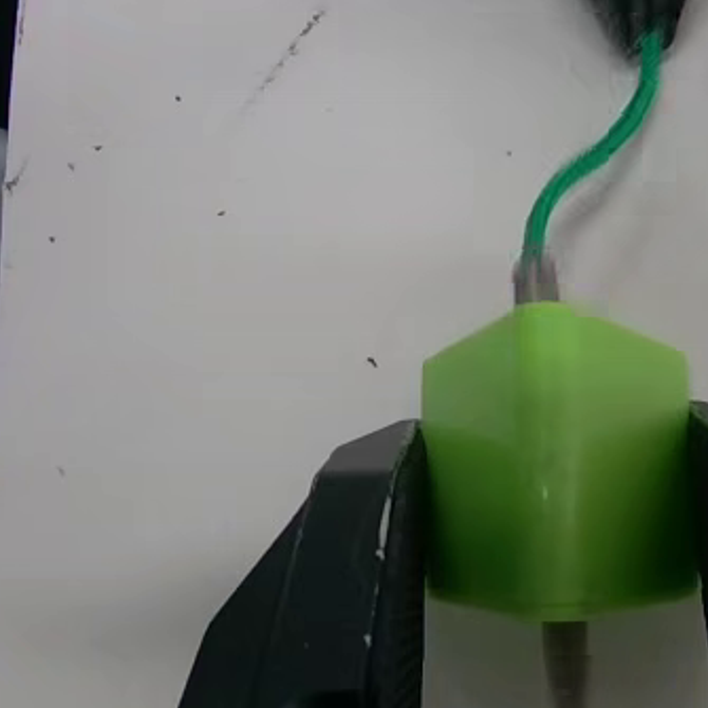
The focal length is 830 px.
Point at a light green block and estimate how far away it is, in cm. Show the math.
Pixel: (554, 411)
Endpoints: (551, 302), (564, 619)
Span in pixels = √((564 - 551)² + (619 - 302)²) = 317 px
Actual span ≈ 3.1 cm
Distance from the camera = focal length × actual span / span in pixels = 830 × 3.1 / 317 = 8.1 cm
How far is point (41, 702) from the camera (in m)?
0.100
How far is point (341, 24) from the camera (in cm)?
12.7
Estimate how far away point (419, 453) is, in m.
0.091
